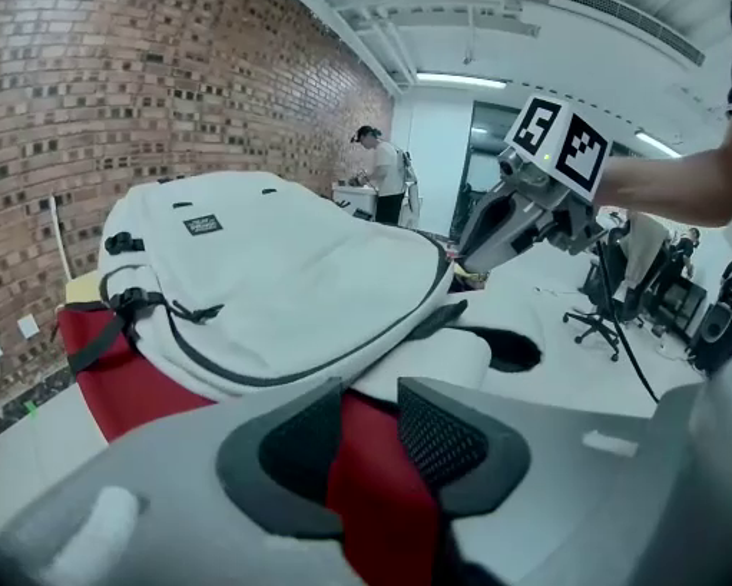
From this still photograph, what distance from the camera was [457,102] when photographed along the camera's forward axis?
8.634 feet

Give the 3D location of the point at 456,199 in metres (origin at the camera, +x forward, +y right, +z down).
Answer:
(3.360, 1.568, -1.592)

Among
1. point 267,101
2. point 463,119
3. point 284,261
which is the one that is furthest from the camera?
point 463,119

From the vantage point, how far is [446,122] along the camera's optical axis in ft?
9.336

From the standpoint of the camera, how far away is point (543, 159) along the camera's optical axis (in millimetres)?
126

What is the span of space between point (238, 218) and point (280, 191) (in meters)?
0.113

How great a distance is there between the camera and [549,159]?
12.0 cm

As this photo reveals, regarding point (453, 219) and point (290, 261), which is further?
point (453, 219)

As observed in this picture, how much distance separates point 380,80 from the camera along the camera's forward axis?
226.9 centimetres

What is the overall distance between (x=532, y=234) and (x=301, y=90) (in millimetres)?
2085

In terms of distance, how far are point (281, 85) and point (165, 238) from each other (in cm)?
180.1

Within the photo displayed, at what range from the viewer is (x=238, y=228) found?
0.245 metres

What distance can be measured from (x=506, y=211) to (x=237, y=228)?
1.069ft

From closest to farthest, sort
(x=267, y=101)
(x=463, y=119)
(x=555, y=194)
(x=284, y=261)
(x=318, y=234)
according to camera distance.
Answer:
1. (x=555, y=194)
2. (x=284, y=261)
3. (x=318, y=234)
4. (x=267, y=101)
5. (x=463, y=119)

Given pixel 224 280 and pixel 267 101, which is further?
pixel 267 101

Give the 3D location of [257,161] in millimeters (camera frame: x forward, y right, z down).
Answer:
(1279, -783, -932)

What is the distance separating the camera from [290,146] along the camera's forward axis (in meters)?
1.493

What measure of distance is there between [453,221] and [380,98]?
92.43 inches

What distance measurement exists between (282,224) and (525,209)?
0.286 m

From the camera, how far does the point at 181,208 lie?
22.6 cm

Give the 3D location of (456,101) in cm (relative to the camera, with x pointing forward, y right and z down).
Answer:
(262.8, 151.5, -314.9)

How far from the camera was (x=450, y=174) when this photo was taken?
10.506 ft
